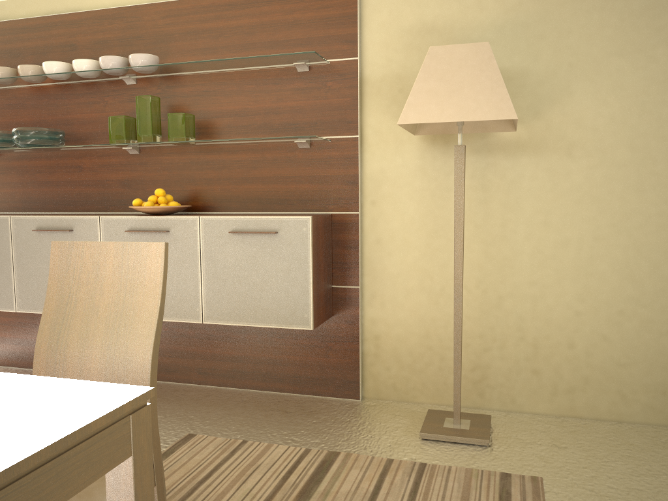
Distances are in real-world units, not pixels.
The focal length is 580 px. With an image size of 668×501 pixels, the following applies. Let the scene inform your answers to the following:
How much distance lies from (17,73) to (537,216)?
3.15m

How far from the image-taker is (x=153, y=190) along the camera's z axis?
3463 mm

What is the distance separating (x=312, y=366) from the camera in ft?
10.7

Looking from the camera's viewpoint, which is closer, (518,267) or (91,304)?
(91,304)

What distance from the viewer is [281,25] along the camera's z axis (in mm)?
3139

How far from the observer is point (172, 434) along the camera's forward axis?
2.78 metres

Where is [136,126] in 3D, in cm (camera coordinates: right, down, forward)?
(-114, -71, 333)

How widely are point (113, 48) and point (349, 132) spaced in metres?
1.55

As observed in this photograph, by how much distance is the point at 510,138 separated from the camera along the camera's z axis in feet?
9.50

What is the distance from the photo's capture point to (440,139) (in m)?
2.99

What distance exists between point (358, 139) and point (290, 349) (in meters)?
1.24

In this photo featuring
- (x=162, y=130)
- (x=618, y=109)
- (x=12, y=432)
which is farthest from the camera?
(x=162, y=130)

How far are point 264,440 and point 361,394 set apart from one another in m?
0.70

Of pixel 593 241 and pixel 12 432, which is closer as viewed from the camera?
pixel 12 432

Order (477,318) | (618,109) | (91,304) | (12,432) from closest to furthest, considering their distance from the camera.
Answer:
(12,432), (91,304), (618,109), (477,318)

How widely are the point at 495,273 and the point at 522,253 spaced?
168mm

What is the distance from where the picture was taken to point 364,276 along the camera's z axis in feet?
10.4

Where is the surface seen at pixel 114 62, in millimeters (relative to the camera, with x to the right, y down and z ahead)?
(-1219, -1045, 3213)

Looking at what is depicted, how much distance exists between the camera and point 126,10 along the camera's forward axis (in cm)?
340

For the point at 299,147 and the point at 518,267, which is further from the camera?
the point at 299,147

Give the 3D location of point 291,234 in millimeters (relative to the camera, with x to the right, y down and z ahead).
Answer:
(-212, -79, 2868)

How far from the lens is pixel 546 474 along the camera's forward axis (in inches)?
92.5

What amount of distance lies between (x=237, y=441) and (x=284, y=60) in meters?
1.90
